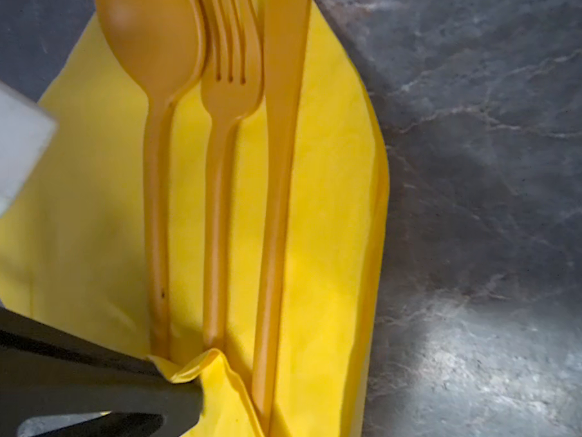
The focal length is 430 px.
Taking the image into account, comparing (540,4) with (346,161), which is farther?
(346,161)

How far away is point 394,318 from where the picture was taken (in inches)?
5.61

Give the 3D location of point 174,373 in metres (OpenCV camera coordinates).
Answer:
(-0.043, 0.055, 0.166)

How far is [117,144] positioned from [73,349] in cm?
7.3

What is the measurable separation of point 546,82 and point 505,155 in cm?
2.0

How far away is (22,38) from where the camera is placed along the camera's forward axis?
19.3cm

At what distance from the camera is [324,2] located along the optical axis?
0.135 m

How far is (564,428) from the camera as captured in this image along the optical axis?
4.88 inches

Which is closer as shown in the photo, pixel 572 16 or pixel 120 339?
pixel 572 16

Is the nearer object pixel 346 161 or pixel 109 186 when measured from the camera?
pixel 346 161

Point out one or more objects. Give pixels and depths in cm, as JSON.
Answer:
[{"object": "yellow paper napkin", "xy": [331, 217], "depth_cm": 14.2}, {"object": "fork", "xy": [228, 69], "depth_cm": 14.7}, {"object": "spoon", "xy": [148, 22], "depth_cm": 15.0}, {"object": "knife", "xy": [284, 102], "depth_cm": 14.2}]

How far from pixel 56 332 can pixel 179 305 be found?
42 millimetres

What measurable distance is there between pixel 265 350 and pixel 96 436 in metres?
0.071

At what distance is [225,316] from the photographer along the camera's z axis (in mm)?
168

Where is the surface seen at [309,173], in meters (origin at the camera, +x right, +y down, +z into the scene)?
(0.007, -0.013, 0.143)

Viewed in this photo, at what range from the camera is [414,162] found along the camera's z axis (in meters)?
0.131

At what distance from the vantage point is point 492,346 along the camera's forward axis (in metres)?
0.130

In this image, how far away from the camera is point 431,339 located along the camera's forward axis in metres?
0.138
